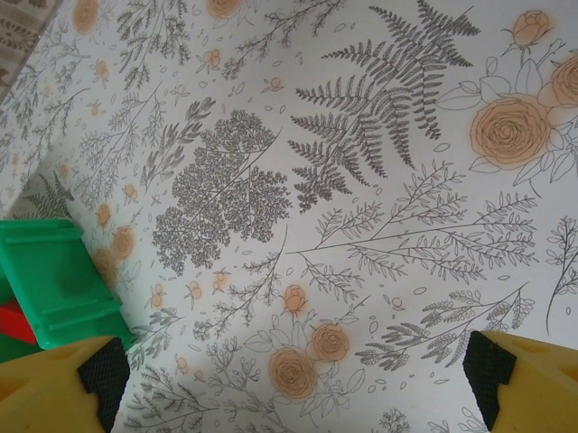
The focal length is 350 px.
The green bin at x=54, y=280 and the spot at pixel x=297, y=261 are 22.3 centimetres apart.
In camera coordinates, the spot at pixel x=297, y=261 has a depth of 25.8 centimetres.
Looking at the spot at pixel x=351, y=406 and the spot at pixel x=79, y=295, the camera sits closer to the spot at pixel x=351, y=406.
The spot at pixel x=262, y=92 and the spot at pixel x=432, y=94 sit about 12.3 centimetres from each other.
The z-distance from the camera to the green bin at x=54, y=280 is 31.0 centimetres.
